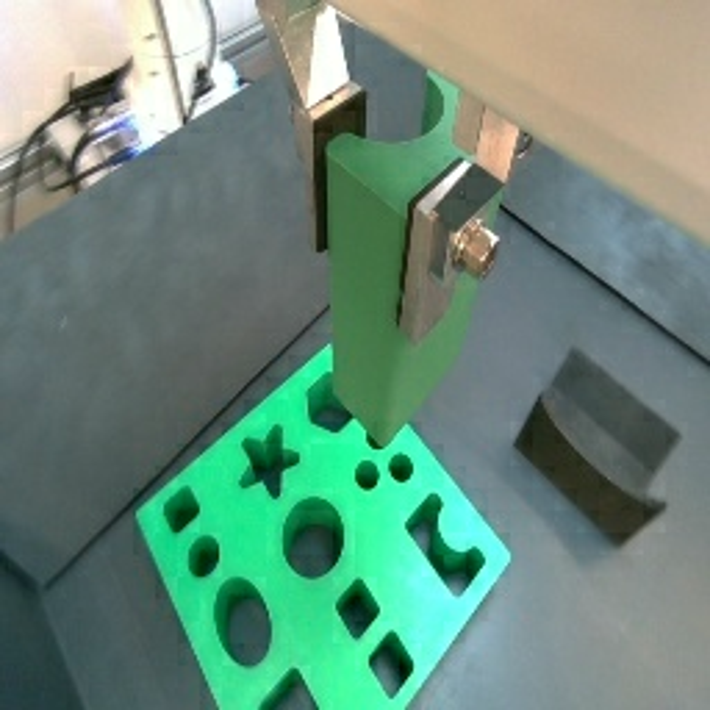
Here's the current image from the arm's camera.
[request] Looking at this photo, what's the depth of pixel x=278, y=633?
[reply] Maybe 336 millimetres.
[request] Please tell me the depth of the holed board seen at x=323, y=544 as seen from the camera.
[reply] About 413 millimetres.
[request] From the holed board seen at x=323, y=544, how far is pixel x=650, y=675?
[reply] About 293 millimetres apart.
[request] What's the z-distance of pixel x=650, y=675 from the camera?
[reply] It's roughly 367 millimetres from the lens.
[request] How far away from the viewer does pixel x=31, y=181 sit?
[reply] Looks like 651 millimetres.
